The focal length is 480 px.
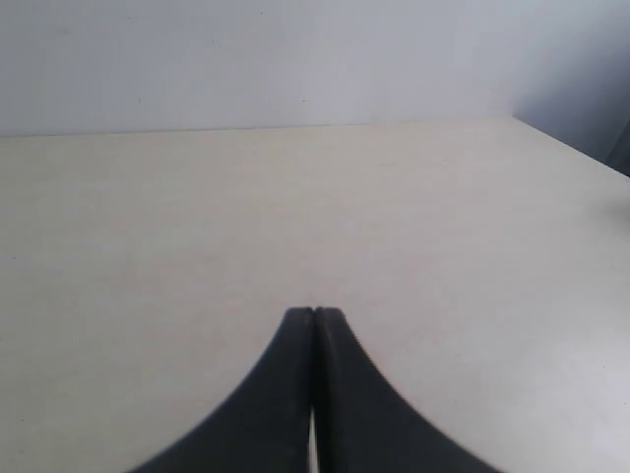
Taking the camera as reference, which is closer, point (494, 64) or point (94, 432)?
point (94, 432)

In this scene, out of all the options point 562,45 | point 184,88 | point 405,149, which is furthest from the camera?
point 562,45

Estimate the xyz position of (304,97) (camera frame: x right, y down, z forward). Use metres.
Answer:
(-0.013, -0.182, 0.751)

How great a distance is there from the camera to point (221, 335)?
378 mm

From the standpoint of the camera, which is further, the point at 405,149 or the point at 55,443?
the point at 405,149

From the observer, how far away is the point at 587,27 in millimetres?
999

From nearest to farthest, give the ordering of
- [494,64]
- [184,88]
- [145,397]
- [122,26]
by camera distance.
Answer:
1. [145,397]
2. [122,26]
3. [184,88]
4. [494,64]

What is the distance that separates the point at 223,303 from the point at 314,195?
0.745 ft

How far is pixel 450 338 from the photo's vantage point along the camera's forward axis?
428mm

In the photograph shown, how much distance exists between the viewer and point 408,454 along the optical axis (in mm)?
62

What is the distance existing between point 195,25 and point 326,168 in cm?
24.5

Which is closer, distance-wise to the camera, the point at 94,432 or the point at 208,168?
the point at 94,432

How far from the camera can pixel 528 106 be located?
105.6 centimetres

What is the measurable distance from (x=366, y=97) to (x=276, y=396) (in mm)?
775

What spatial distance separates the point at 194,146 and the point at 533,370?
47.2 cm

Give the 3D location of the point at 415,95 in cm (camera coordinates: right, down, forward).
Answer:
(18.3, -21.3, 86.6)

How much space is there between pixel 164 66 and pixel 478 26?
0.538 meters

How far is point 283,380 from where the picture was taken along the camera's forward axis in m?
0.082

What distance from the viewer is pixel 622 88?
1229 millimetres

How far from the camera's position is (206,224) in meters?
0.500

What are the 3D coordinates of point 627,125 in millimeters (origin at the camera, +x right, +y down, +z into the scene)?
(824, -233, 1283)

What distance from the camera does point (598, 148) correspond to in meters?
1.335

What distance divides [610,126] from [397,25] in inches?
34.12
